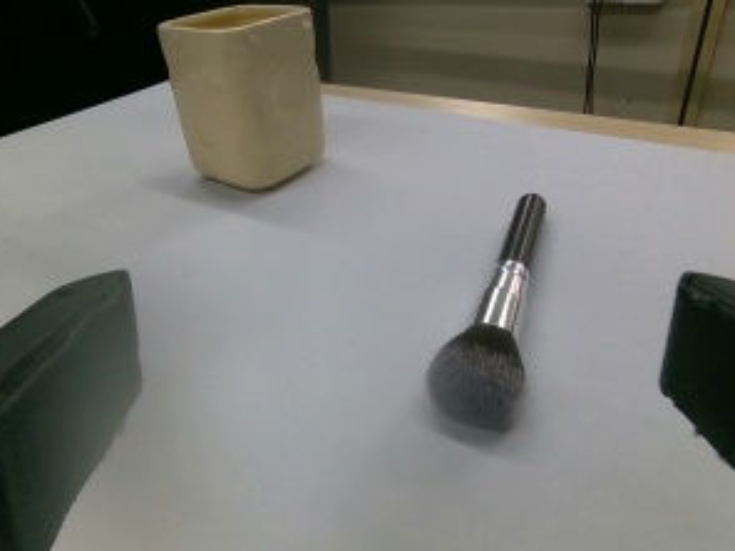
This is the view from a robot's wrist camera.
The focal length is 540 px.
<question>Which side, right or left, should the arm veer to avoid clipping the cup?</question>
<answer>right</answer>
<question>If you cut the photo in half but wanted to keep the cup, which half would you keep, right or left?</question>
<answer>left</answer>
